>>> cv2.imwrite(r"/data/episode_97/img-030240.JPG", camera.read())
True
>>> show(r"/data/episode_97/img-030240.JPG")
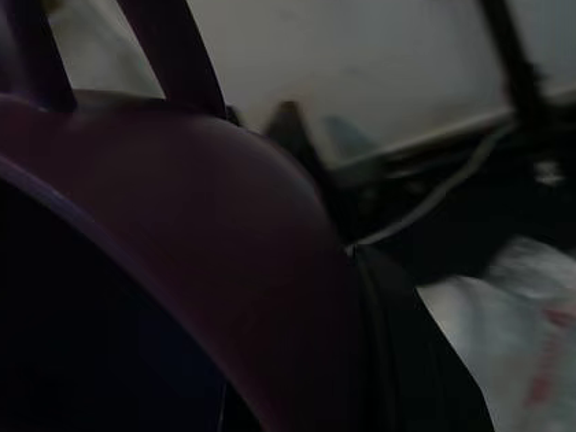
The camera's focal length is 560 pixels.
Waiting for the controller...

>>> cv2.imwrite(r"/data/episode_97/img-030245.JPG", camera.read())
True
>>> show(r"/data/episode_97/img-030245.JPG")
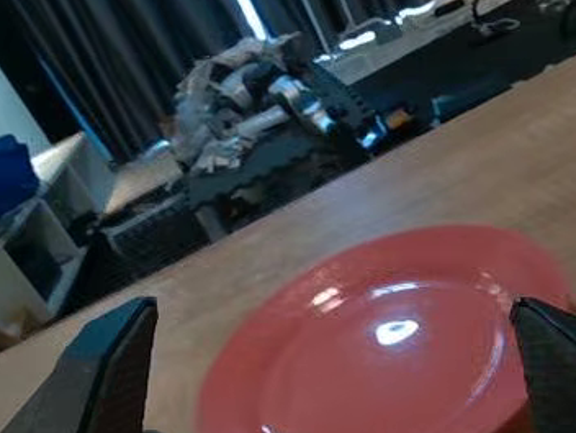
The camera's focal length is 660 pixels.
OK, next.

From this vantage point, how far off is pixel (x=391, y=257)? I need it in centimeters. 41.1
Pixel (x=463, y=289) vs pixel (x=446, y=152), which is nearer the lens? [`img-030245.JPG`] pixel (x=463, y=289)
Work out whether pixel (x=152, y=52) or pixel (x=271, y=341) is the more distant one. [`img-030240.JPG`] pixel (x=152, y=52)
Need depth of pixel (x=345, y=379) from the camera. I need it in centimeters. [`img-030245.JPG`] 34.8
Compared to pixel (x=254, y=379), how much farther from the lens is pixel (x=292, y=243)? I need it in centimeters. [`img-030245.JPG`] 18.9
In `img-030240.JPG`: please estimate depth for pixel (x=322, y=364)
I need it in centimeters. 6.7
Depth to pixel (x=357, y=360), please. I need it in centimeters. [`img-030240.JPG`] 7.3
